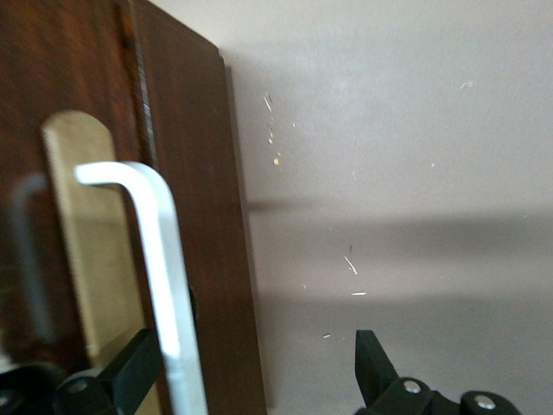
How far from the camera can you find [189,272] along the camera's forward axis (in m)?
0.189

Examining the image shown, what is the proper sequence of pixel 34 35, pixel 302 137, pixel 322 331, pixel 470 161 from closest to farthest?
pixel 34 35 < pixel 470 161 < pixel 302 137 < pixel 322 331

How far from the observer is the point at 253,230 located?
11.10 inches

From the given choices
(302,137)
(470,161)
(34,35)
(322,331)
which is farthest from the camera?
(322,331)

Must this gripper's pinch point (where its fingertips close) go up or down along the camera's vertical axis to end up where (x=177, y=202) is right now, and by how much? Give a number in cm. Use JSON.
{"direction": "up", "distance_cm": 6.7}

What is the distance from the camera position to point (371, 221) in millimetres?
253

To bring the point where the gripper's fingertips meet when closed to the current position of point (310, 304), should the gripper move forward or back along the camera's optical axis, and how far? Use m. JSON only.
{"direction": "forward", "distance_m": 0.115}

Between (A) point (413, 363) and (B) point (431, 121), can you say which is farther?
(A) point (413, 363)

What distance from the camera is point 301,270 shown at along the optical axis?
10.87 inches

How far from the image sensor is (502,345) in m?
0.241

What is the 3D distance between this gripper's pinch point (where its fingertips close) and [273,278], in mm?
120

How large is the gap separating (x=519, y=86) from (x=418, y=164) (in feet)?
0.248

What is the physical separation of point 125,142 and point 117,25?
0.055m

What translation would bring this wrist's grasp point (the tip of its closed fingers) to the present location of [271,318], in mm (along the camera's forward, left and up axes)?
(127, -4, -31)

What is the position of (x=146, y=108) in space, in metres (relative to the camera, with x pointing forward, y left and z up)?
(0.165, 0.066, 0.051)

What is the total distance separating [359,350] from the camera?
0.459 feet

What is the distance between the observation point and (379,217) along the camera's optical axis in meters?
0.251

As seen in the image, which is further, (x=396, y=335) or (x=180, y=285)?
(x=396, y=335)

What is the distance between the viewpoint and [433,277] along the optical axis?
24.7cm

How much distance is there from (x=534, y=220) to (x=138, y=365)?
0.818ft

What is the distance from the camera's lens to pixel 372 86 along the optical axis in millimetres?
236

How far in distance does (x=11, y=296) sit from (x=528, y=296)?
0.945ft

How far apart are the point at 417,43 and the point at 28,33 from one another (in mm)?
216

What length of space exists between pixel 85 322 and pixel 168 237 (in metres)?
0.044

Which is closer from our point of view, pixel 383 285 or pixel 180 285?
pixel 180 285

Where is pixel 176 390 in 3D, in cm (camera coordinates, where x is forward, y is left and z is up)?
(13.0, 4.0, -7.0)

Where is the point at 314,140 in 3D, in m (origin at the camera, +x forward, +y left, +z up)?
(0.255, -0.027, 0.054)
